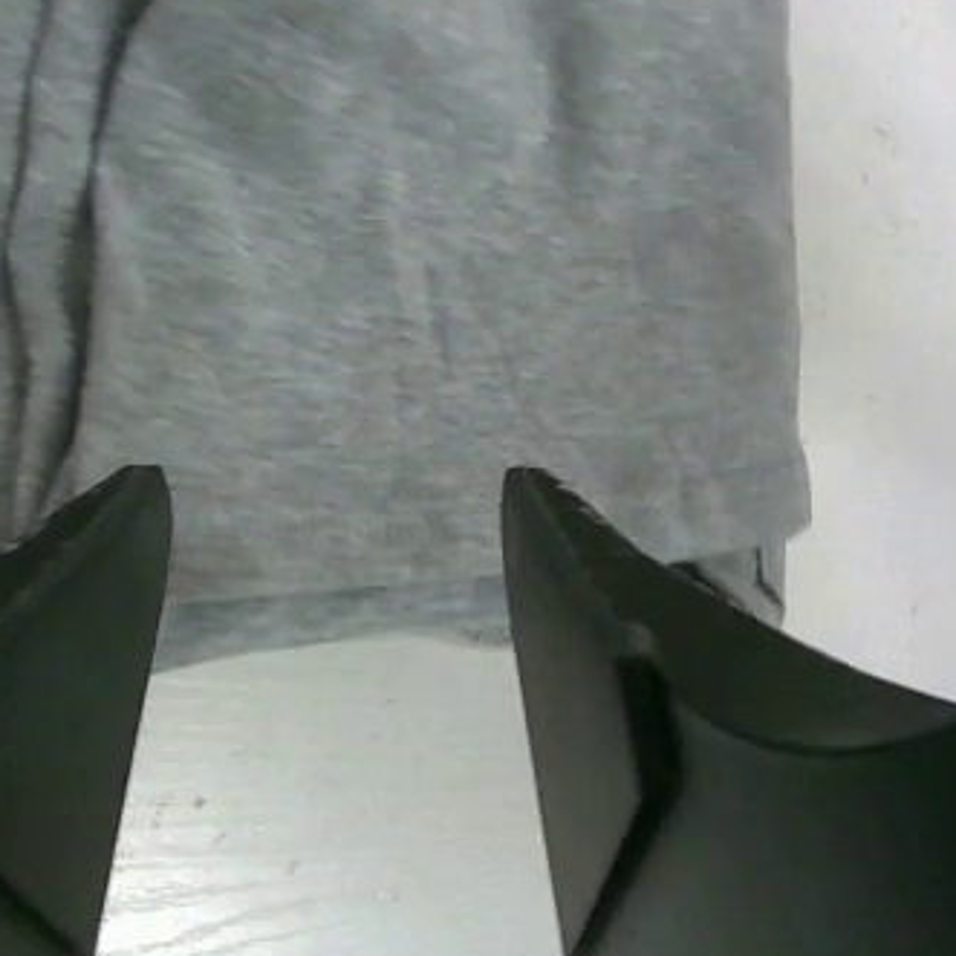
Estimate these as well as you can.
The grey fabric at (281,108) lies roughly 7 cm from the fingertips.
